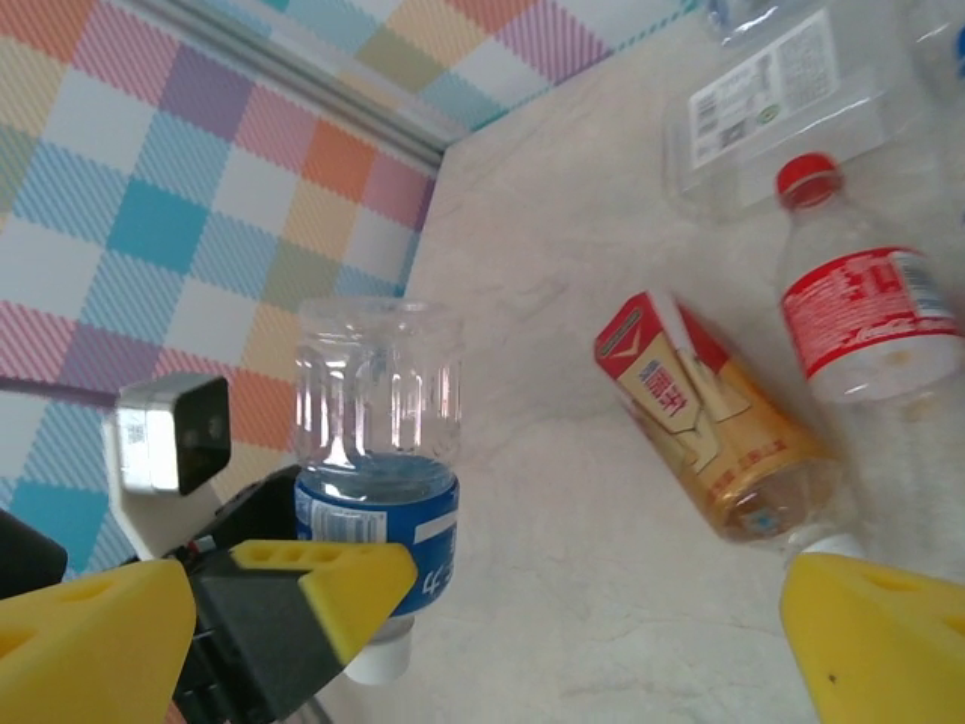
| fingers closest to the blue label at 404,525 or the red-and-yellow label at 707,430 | blue label |
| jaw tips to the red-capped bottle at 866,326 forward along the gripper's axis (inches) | 6.3 |
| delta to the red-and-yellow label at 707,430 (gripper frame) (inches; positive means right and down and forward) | 4.3, 3.2, 6.9 |
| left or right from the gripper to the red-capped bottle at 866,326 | right |
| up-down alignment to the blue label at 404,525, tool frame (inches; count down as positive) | 2.9 |
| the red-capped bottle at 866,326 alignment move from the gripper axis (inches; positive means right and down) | 6.3, 0.9 |
